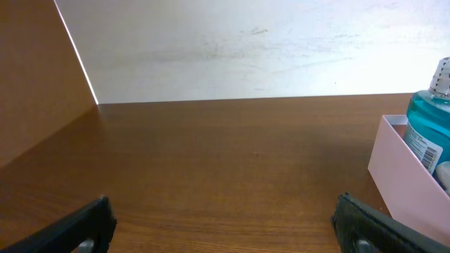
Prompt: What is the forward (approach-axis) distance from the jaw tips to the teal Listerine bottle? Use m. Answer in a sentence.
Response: In the pointing direction, the distance still to close between the jaws and the teal Listerine bottle is 0.147 m.

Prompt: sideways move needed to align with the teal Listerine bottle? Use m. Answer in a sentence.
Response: The sideways correction needed to align the end effector with the teal Listerine bottle is 0.219 m to the right.

